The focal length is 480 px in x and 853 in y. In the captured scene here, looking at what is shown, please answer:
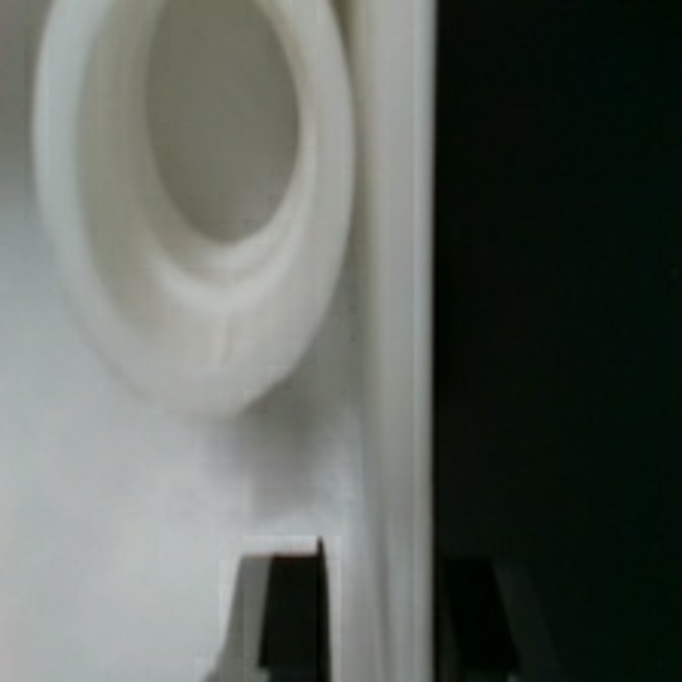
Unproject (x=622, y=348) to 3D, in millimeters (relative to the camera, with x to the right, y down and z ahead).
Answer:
(59, 2, 104)

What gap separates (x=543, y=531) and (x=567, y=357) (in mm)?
25

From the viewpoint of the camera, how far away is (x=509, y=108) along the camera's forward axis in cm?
8.9

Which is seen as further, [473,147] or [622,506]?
[622,506]

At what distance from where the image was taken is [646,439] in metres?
0.110

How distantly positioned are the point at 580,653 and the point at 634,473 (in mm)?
30

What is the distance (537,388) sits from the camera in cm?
10.3

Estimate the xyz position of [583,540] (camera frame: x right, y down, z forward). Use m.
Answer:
(0.056, 0.027, 0.114)

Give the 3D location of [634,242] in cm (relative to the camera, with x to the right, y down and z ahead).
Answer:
(5.9, -1.1, 9.8)

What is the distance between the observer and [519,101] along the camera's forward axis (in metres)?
0.089

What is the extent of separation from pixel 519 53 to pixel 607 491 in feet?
0.205

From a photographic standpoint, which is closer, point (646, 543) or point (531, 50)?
point (531, 50)

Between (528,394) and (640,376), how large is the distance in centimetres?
2.6

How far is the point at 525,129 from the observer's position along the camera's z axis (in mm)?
90

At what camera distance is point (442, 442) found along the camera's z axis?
10.2 centimetres

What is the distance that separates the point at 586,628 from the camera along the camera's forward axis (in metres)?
0.121

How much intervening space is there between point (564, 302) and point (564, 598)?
0.044 metres

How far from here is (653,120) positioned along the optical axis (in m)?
0.093

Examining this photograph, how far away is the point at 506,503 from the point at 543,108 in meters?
0.049

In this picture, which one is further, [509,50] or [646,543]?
[646,543]

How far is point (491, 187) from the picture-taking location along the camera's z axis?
9.1cm
